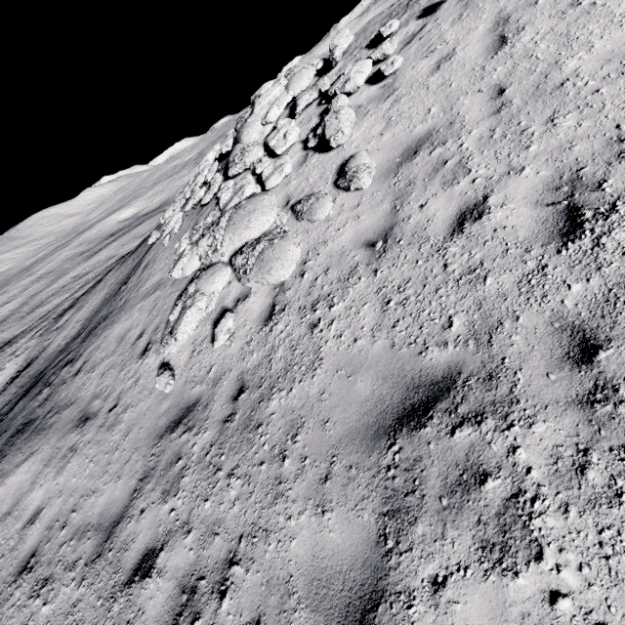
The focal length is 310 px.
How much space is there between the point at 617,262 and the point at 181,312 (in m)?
7.30

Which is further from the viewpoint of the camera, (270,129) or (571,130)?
(270,129)

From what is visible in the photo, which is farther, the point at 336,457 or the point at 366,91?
the point at 366,91

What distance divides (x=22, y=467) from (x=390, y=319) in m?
9.57

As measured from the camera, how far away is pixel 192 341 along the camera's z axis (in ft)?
21.3

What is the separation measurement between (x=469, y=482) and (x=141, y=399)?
6.31m

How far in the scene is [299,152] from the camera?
7.84 meters

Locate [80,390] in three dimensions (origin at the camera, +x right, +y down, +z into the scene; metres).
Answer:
(-6.64, 2.22, 8.95)

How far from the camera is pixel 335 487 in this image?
3059mm

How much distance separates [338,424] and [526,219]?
307 centimetres

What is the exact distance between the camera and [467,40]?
5.92 meters

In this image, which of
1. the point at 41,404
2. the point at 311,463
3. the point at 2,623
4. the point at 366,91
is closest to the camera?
the point at 311,463

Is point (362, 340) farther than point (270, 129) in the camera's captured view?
No

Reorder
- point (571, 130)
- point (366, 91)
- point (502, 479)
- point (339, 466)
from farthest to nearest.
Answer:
point (366, 91)
point (571, 130)
point (339, 466)
point (502, 479)

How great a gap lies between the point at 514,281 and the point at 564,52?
3.76 metres

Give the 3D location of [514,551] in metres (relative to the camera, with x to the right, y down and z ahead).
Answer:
(1.36, 1.61, 2.11)

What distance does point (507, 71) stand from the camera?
482cm

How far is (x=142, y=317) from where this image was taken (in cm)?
919

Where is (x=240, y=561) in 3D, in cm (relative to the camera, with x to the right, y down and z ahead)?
(-73, 253, 318)

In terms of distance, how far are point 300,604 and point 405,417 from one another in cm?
181

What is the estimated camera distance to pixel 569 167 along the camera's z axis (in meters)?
3.44

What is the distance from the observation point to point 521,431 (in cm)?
246

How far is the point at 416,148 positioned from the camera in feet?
17.1
